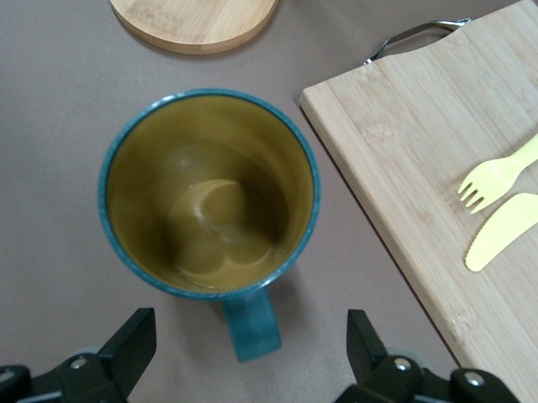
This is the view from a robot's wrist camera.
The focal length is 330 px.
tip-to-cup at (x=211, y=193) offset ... left 29mm; up 65mm; forward 54mm
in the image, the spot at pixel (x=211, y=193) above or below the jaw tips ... above
